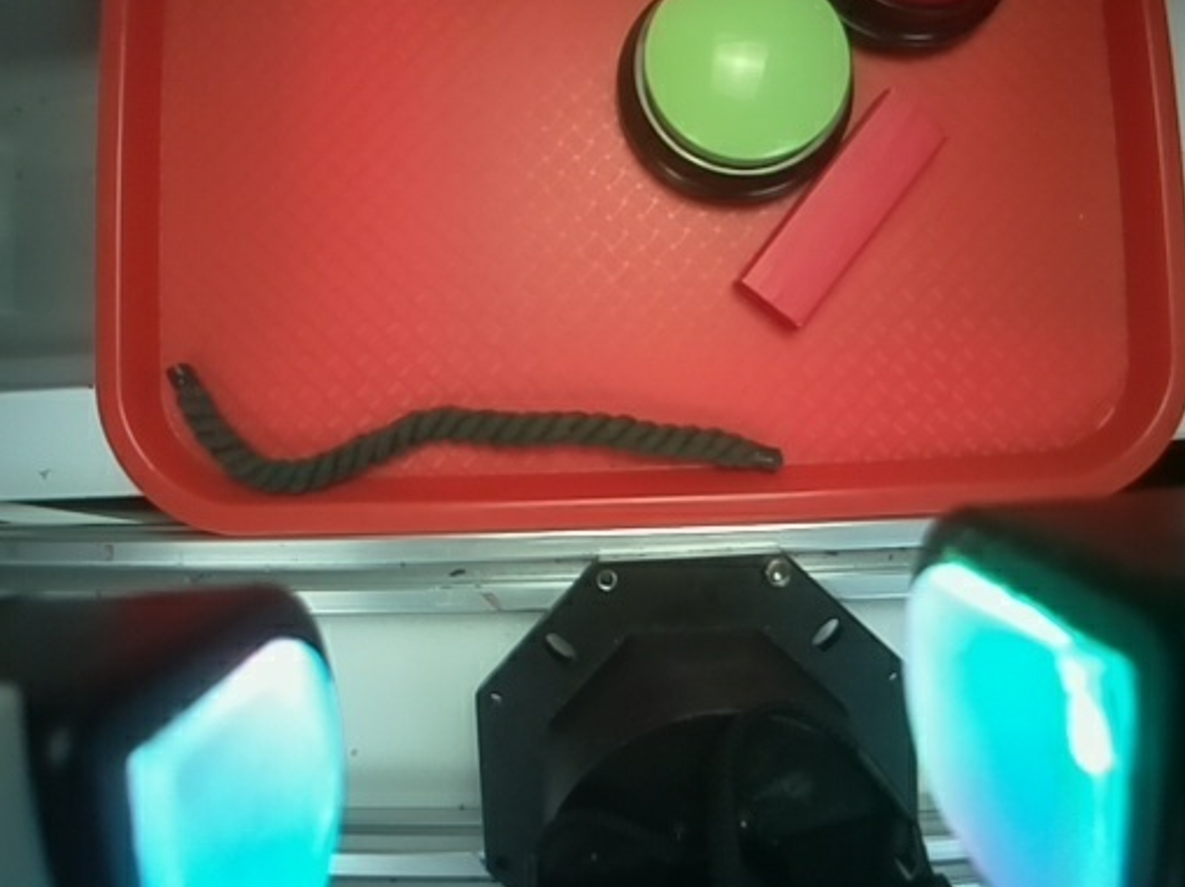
### Measuring sideways from the red block seen at x=843, y=208, which edge of the frame, right or left, could a ruler reach only in the longest distance?
left

### In top-left-origin pixel coordinates, would checking whether the y of the green-topped button seen at x=741, y=66 exceeds the y of the red block seen at x=843, y=208 return true?
no

### If this image were a map with north pointing up, which of the red block seen at x=843, y=208 or the green-topped button seen at x=741, y=66 would lie further north?
the green-topped button

### Which direction, right or left, would you tug the tray seen at x=387, y=136 to get it nearer the middle of the image?
right

